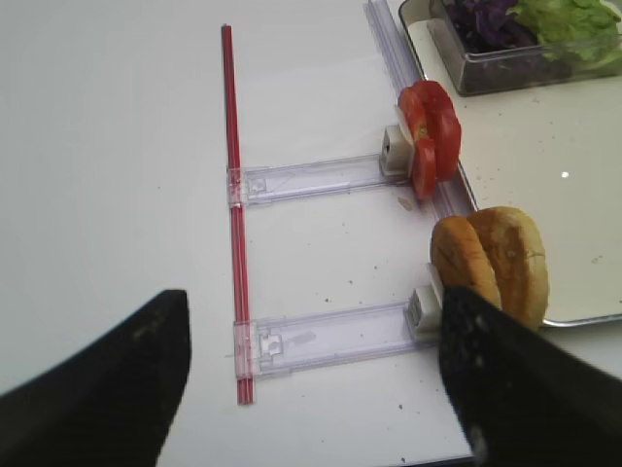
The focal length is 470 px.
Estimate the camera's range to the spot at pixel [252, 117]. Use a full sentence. From the look of it, the spot at pixel [252, 117] is 17.8 inches from the camera.
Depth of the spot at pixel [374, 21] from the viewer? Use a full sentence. Looking through the camera, the spot at pixel [374, 21] is about 20.5 inches away.
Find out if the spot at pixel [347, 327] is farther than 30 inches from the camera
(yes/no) no
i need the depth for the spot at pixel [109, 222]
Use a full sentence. The distance between the lens and the spot at pixel [109, 222] is 15.5 inches.
